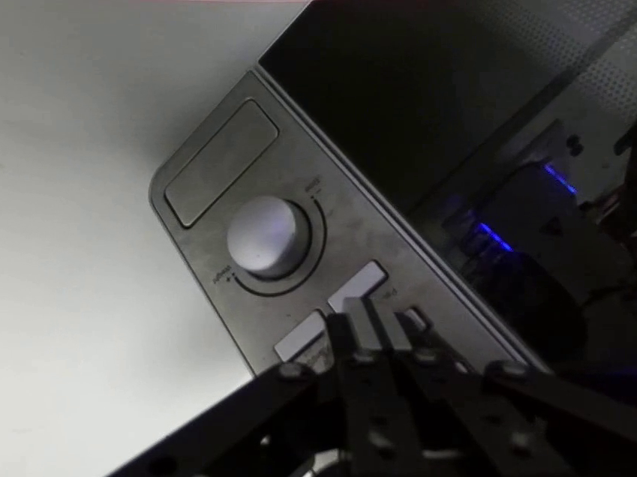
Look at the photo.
**Looking at the round knob, how wide is it, in mm?**
around 31 millimeters

**Length of the straight line joining the pale button at pixel (354, 286) and the round knob at pixel (265, 235), in mm?**
around 38 millimeters

